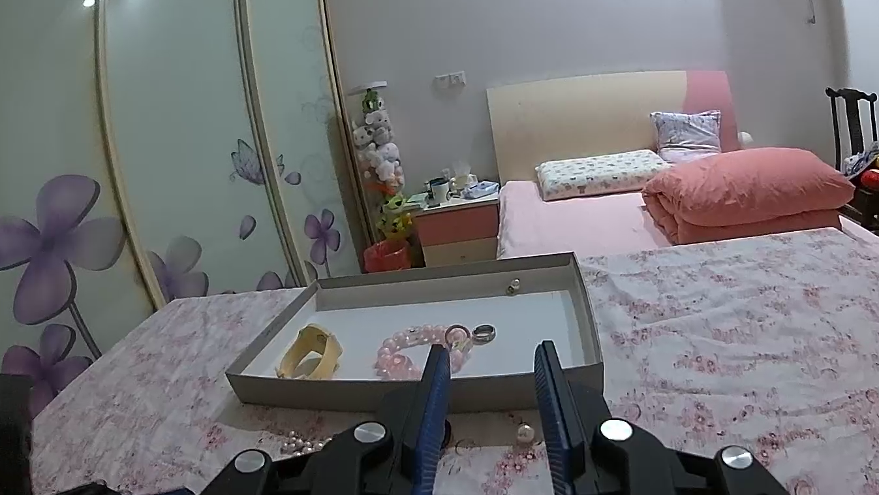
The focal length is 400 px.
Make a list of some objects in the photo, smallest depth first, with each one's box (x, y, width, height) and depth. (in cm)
- pink bead bracelet: [375, 325, 98, 55], 33.4 cm
- silver ring: [472, 324, 24, 21], 38.0 cm
- gray shallow box: [226, 254, 377, 159], 42.6 cm
- pink folded quilt: [643, 148, 211, 96], 103.8 cm
- white patterned pillow: [536, 150, 132, 50], 182.4 cm
- white patterned pillow: [651, 110, 70, 53], 200.4 cm
- wooden nightstand: [413, 193, 86, 73], 210.6 cm
- red trash bin: [363, 240, 48, 33], 218.0 cm

